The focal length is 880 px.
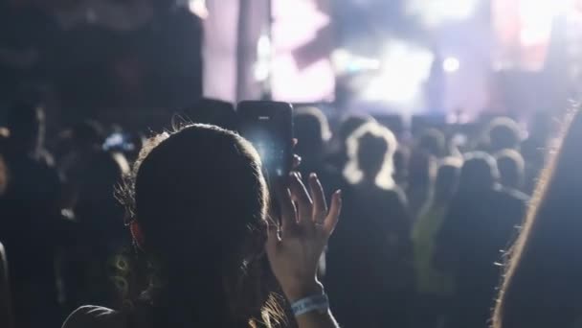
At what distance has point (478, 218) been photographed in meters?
5.51

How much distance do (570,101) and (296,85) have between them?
16078 millimetres

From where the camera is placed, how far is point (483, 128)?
11102 millimetres

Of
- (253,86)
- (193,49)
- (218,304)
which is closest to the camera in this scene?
(218,304)

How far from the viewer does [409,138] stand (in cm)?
1134

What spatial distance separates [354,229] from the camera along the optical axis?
5578mm

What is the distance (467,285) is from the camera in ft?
18.7

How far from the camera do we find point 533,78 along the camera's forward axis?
27.7 metres

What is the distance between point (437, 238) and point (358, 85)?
20212mm

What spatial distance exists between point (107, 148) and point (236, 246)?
170 inches

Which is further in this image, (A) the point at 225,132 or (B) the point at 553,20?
(B) the point at 553,20

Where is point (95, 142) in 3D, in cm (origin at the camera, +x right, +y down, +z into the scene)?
(-145, -16, 650)

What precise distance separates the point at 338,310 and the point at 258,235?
3.93 m

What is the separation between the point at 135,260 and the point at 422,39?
1161 inches

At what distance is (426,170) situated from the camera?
797 centimetres

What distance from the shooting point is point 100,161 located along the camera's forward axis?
5762 mm

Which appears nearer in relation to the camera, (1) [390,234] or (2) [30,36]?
(1) [390,234]

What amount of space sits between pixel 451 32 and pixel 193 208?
3204 cm

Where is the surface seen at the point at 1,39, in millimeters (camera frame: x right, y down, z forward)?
(-6411, -2744, 19438)

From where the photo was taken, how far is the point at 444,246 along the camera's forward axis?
582 cm

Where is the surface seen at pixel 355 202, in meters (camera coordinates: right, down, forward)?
(0.41, 0.25, 5.60)

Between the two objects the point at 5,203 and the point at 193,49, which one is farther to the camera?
the point at 193,49

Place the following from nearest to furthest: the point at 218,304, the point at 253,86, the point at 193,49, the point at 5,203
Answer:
the point at 218,304 → the point at 5,203 → the point at 253,86 → the point at 193,49
